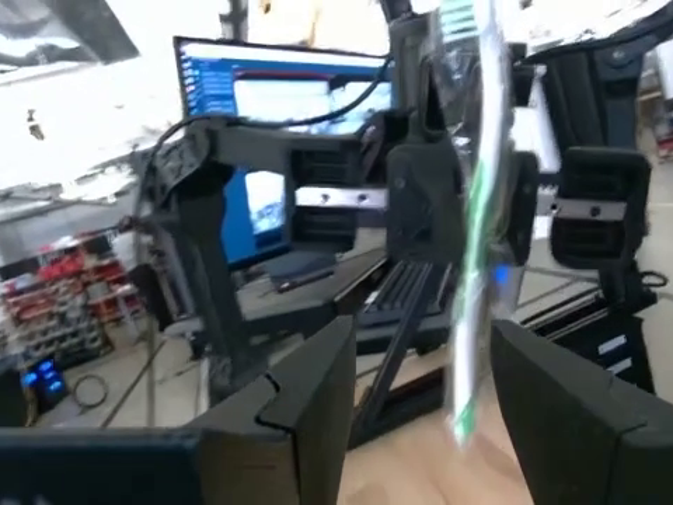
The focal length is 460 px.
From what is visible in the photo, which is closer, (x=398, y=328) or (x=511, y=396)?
(x=511, y=396)

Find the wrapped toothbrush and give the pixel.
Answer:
(474, 183)

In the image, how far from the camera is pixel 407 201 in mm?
218

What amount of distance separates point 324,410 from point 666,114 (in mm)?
6479

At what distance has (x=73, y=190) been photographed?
4645 mm

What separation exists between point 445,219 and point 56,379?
528.1 centimetres

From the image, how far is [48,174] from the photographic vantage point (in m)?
4.483

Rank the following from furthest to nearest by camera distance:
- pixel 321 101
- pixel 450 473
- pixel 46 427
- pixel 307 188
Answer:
pixel 46 427 → pixel 321 101 → pixel 450 473 → pixel 307 188

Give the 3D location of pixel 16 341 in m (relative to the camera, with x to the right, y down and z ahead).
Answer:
(-3.083, 0.864, 4.688)

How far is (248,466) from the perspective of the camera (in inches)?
1.77

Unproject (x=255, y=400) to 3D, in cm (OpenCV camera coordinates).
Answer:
(-1.2, 2.2, 6.7)

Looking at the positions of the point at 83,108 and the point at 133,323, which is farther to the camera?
the point at 133,323

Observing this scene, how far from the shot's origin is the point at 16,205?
180.71 inches

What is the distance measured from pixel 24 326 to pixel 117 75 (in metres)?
2.606

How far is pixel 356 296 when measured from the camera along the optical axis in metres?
0.991

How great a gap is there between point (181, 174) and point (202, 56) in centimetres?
40.3

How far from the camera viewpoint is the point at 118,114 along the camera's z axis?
4.320 meters

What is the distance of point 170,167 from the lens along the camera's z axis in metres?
0.481
